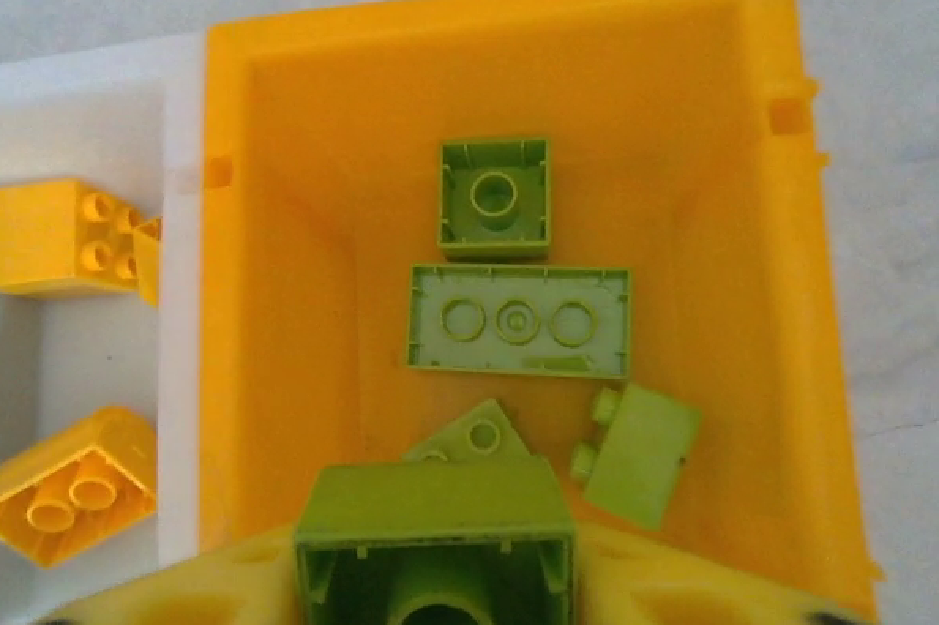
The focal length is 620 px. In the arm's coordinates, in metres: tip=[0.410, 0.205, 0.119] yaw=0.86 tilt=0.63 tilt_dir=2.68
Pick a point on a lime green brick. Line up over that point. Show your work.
Lime green brick: pixel (434, 526)
Spot straight below the gripper: (436, 553)
Offset right in the picture ≈ 0.004 m
Offset up in the picture ≈ 0.007 m
Picture right, in the arm's axes = (cos(yaw), sin(yaw)) = (cos(0.86), sin(0.86)) = (0.652, 0.758)
Picture up, in the arm's axes = (-sin(yaw), cos(yaw)) = (-0.758, 0.652)
Move = offset right × picture right + offset up × picture up = 0.004 × (0.652, 0.758) + 0.007 × (-0.758, 0.652) = (-0.003, 0.008) m
New position = tip + move = (0.410, 0.205) + (-0.003, 0.008) = (0.407, 0.213) m
Length of the move = √((-0.003)² + 0.008²) = 0.009 m
Lined up before moving (within 0.02 m)? 0.009 < 0.02, so yes
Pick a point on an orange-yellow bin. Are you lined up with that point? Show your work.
Orange-yellow bin: pixel (781, 332)
Spot straight below the gripper: (436, 553)
Offset right in the picture ≈ 0.059 m
Offset up in the picture ≈ 0.035 m
Picture right, in the arm's axes = (cos(yaw), sin(yaw)) = (cos(0.86), sin(0.86)) = (0.652, 0.758)
Picture up, in the arm's axes = (-sin(yaw), cos(yaw)) = (-0.758, 0.652)
Move = offset right × picture right + offset up × picture up = 0.059 × (0.652, 0.758) + 0.035 × (-0.758, 0.652) = (0.012, 0.068) m
New position = tip + move = (0.410, 0.205) + (0.012, 0.068) = (0.422, 0.273) m
Length of the move = √(0.012² + 0.068²) = 0.069 m
Lined up (within 0.02 m)? 0.069 ≥ 0.02, so no
